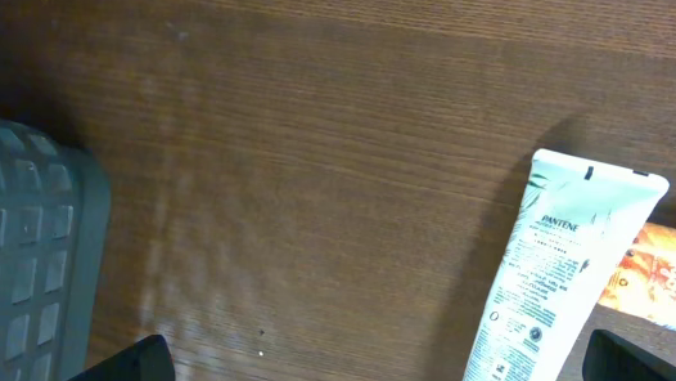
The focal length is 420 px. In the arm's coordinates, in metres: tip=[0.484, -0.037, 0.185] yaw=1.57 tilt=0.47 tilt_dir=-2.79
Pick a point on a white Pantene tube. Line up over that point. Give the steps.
White Pantene tube: pixel (590, 200)
Where the gripper would land: (428, 252)
Gap right in the picture ~ 0.091 m
Gap up in the picture ~ 0.037 m
Picture right, in the arm's axes = (cos(yaw), sin(yaw)) = (cos(1.57), sin(1.57)) = (0.001, 1.000)
Picture up, in the arm's axes = (-sin(yaw), cos(yaw)) = (-1.000, 0.001)
Move = gap right * picture right + gap up * picture up = 0.091 * (0.001, 1.000) + 0.037 * (-1.000, 0.001) = (-0.037, 0.091) m
New position = tip + move = (0.484, -0.037) + (-0.037, 0.091) = (0.447, 0.054) m
Distance to move = sqrt((-0.037)**2 + 0.091**2) = 0.098 m
Lined up already (within 0.02 m)? 0.098 >= 0.02, so no
